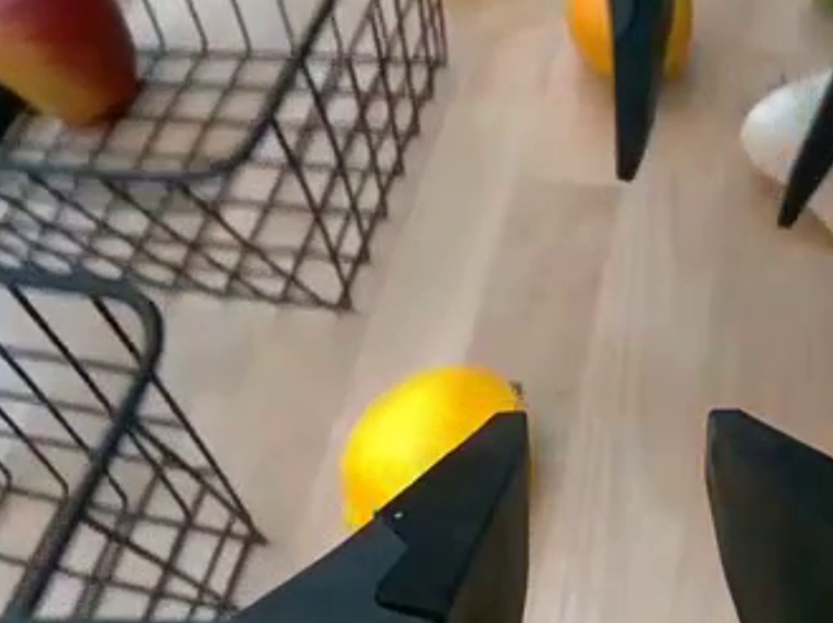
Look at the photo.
1. If you slide a sheet of paper up over the printed photo from its bottom edge, which of the lemon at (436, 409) or the red apple gets hidden first?
The lemon
2. For someone standing opposite the camera and facing it, is the lemon to their right or left of the red apple?
Left
3. If things can only be pushed rightward in the camera's view, which of the lemon or the red apple should be pushed to widen the gap between them?
The lemon
